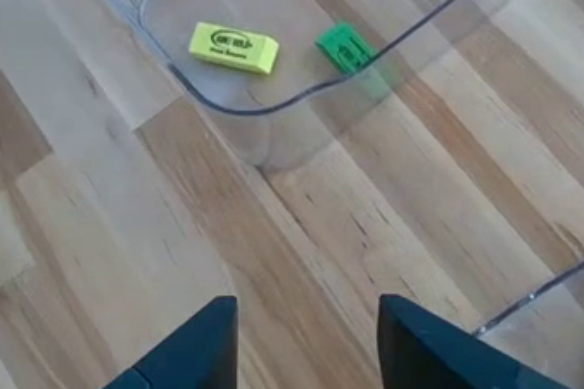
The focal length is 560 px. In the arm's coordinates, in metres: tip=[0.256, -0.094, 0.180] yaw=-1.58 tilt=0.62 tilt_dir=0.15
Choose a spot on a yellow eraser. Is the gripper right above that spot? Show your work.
Yellow eraser: pixel (235, 45)
Spot straight below the gripper: (324, 349)
Offset right in the image ≈ -0.047 m
Offset up in the image ≈ 0.173 m
Image right, in the arm's axes = (cos(yaw), sin(yaw)) = (cos(-1.58), sin(-1.58)) = (-0.009, -1.000)
Image up, in the arm's axes = (-sin(yaw), cos(yaw)) = (1.000, -0.009)
Move = offset right * image right + offset up * image up = -0.047 * (-0.009, -1.000) + 0.173 * (1.000, -0.009) = (0.173, 0.045) m
Target = tip + move = (0.256, -0.094) + (0.173, 0.045) = (0.429, -0.049) m
Length of the move = sqrt(0.173^2 + 0.045^2) = 0.179 m
Lined up (within 0.02 m)? 0.179 >= 0.02, so no
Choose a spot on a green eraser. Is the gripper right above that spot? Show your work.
Green eraser: pixel (346, 49)
Spot straight below the gripper: (324, 349)
Offset right in the image ≈ 0.017 m
Offset up in the image ≈ 0.167 m
Image right, in the arm's axes = (cos(yaw), sin(yaw)) = (cos(-1.58), sin(-1.58)) = (-0.009, -1.000)
Image up, in the arm's axes = (-sin(yaw), cos(yaw)) = (1.000, -0.009)
Move = offset right * image right + offset up * image up = 0.017 * (-0.009, -1.000) + 0.167 * (1.000, -0.009) = (0.167, -0.019) m
Target = tip + move = (0.256, -0.094) + (0.167, -0.019) = (0.423, -0.113) m
Length of the move = sqrt(0.167^2 + (-0.019)^2) = 0.168 m
Lined up (within 0.02 m)? 0.168 >= 0.02, so no
